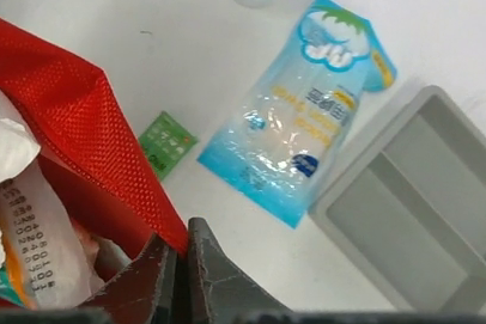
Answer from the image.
Input: How far should you strafe to line up with the green box at <168, 141> (centimeters)? Use a full sentence.
Output: The lateral shift required before the jaws line up with the green box at <168, 141> is 1.3 cm to the left.
Input: Suppose you drive the end effector forward by 8 cm. Would you still come up short of the green box at <168, 141>? Reply YES or NO.
Output: YES
Input: right shift needed to reach the blue sachet at <304, 114>? Reply YES or NO.
Output: YES
